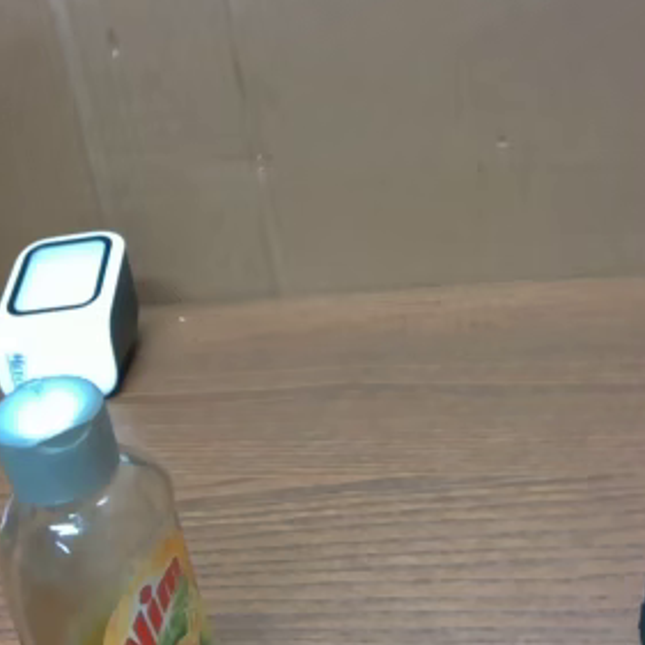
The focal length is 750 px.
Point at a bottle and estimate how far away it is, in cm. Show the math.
Pixel: (92, 547)
Edges: (9, 597), (185, 545)
Apparent size = √((185 − 9)² + (597 − 545)²) = 184 px
Real size ≈ 5.1 cm
Distance = focal length × real size ÷ apparent size = 750 × 5.1 ÷ 184 = 20.8 cm
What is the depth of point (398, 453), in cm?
42.8
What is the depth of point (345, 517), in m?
0.386
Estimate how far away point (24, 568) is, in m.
0.205
